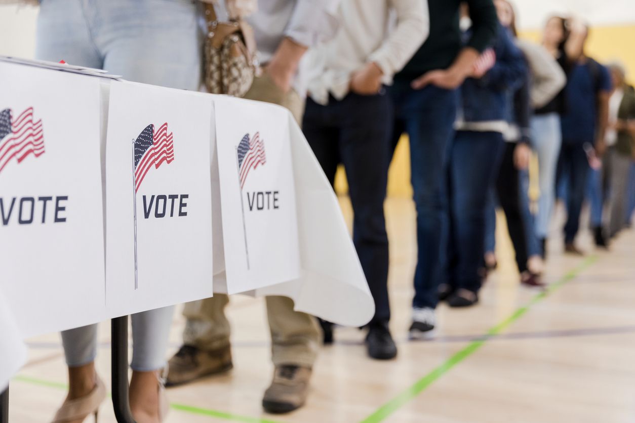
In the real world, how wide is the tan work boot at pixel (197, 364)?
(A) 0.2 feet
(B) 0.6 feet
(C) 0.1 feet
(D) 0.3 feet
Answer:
D
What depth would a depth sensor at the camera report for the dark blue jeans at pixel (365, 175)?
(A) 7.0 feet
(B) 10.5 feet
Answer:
B
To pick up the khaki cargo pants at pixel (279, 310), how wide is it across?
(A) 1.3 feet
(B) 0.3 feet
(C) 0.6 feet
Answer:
A
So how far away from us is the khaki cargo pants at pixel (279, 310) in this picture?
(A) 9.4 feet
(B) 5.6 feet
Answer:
A
